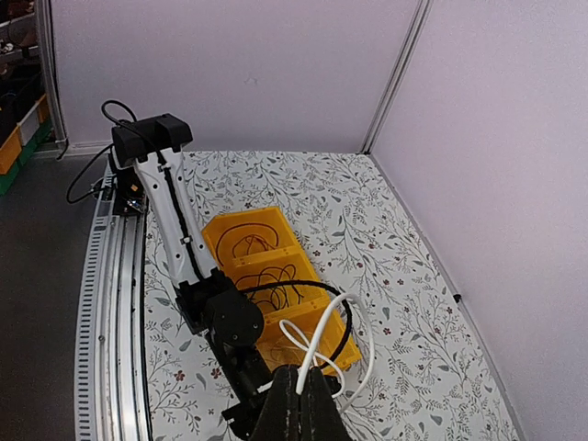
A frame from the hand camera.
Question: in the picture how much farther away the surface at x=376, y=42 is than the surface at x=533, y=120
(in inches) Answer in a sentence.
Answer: The depth of the surface at x=376, y=42 exceeds that of the surface at x=533, y=120 by 12.3 inches.

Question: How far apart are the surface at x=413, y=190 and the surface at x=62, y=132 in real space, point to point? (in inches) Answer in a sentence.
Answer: The direct distance between the surface at x=413, y=190 and the surface at x=62, y=132 works out to 42.3 inches.

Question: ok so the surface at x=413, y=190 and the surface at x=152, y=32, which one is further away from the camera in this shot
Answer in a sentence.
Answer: Comparing the surface at x=413, y=190 with the surface at x=152, y=32, the object at greater depth is the surface at x=413, y=190.

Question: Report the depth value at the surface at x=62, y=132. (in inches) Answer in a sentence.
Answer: By my estimate, the surface at x=62, y=132 is 28.7 inches from the camera.

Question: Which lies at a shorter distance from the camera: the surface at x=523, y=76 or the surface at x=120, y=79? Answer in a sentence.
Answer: For the surface at x=523, y=76 versus the surface at x=120, y=79, closer to the camera is the surface at x=523, y=76.

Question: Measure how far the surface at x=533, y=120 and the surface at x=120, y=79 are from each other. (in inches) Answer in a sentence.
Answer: The real-world distance between the surface at x=533, y=120 and the surface at x=120, y=79 is approximately 39.5 inches.

